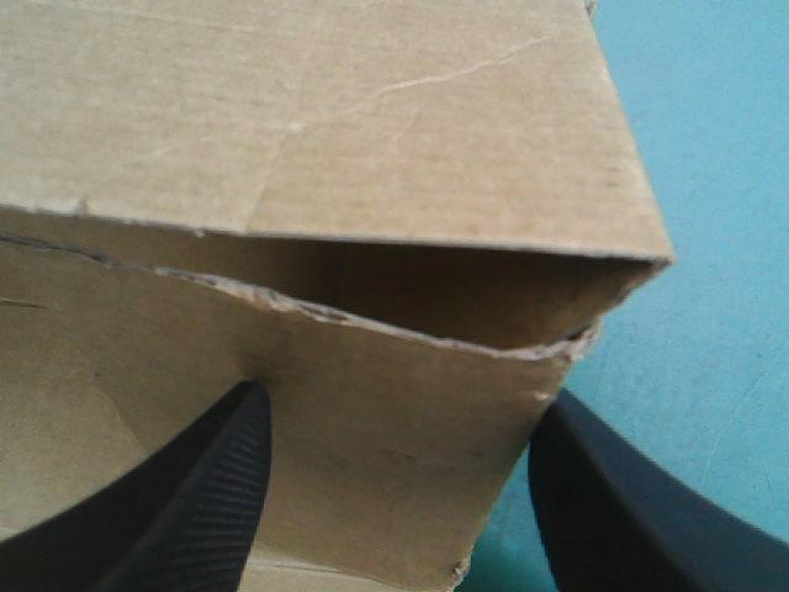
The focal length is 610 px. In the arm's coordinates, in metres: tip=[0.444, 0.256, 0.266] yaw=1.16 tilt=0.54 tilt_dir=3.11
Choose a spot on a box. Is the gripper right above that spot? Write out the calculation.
Box: pixel (379, 210)
Where the gripper would land: (400, 427)
Error right in the image ~ 0.004 m
Error up in the image ~ 0.036 m
Image right, in the arm's axes = (cos(yaw), sin(yaw)) = (cos(1.16), sin(1.16)) = (0.399, 0.917)
Image up, in the arm's axes = (-sin(yaw), cos(yaw)) = (-0.917, 0.399)
Move = error right * image right + error up * image up = 0.004 * (0.399, 0.917) + 0.036 * (-0.917, 0.399) = (-0.031, 0.018) m
New position = tip + move = (0.444, 0.256) + (-0.031, 0.018) = (0.413, 0.274) m
Length of the move = sqrt((-0.031)**2 + 0.018**2) = 0.036 m
Lined up (within 0.02 m)? 0.036 >= 0.02, so no
